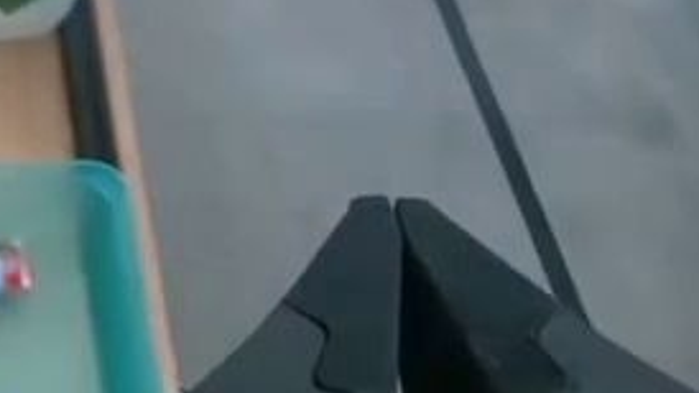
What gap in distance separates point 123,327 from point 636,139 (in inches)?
79.66

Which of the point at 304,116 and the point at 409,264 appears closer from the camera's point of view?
the point at 409,264

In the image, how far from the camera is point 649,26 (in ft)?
8.242

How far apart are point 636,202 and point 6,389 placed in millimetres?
1909

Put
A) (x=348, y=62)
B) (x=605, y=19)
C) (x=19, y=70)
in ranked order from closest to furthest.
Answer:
1. (x=19, y=70)
2. (x=348, y=62)
3. (x=605, y=19)

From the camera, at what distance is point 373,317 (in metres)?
0.075

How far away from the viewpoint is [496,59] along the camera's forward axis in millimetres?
2071

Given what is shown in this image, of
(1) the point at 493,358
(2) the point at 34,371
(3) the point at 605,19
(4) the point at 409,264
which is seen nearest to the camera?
(1) the point at 493,358

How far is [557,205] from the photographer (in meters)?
1.936

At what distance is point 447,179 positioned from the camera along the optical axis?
1.794 meters

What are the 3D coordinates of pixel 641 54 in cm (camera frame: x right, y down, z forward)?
(84.9, -41.8, 242.7)

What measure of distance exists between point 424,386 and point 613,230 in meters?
2.009

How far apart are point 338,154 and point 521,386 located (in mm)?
1610

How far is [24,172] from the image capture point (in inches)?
15.57

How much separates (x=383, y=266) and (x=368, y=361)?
0.021m

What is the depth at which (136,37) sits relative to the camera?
1552 mm

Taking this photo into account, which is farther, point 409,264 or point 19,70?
point 19,70

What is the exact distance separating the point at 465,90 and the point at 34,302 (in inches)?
64.01

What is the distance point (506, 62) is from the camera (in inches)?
82.06

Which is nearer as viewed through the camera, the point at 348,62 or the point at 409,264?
the point at 409,264

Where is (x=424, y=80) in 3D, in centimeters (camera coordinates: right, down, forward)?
(17.0, -27.1, 190.1)

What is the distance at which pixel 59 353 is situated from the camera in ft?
1.351

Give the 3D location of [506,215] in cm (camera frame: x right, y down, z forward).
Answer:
(33.9, 3.7, 183.6)
